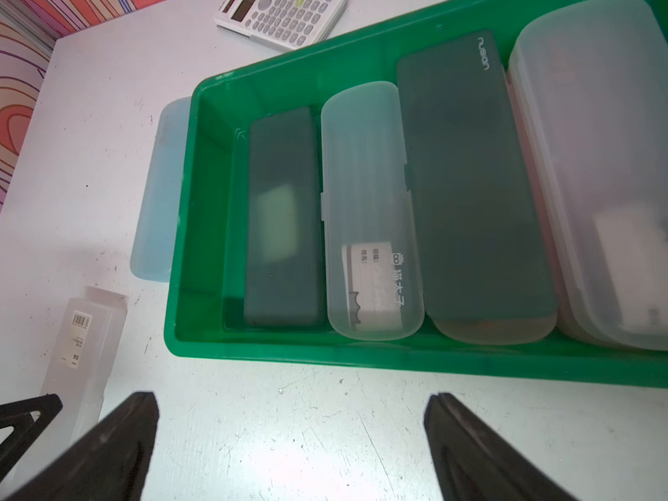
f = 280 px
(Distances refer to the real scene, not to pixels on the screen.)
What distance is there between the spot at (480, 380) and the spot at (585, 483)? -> 74 millimeters
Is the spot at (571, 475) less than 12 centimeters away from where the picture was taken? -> no
